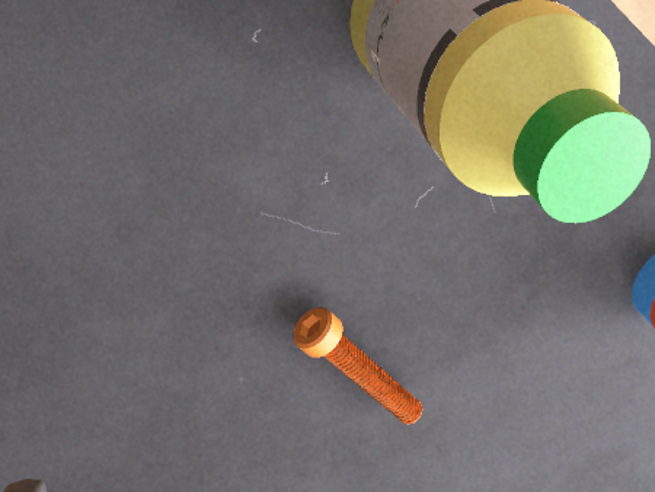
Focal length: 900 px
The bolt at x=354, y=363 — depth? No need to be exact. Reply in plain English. Somewhere near 14 inches.
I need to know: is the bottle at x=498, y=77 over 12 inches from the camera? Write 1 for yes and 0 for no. 0
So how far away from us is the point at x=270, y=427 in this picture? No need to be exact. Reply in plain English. Approximately 15 inches.
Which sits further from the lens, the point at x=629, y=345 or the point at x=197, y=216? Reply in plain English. The more distant is the point at x=629, y=345.
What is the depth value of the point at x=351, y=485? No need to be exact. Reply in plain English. Roughly 17 inches from the viewpoint.
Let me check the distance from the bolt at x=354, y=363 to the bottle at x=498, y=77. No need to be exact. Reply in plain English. It comes to 7 inches.
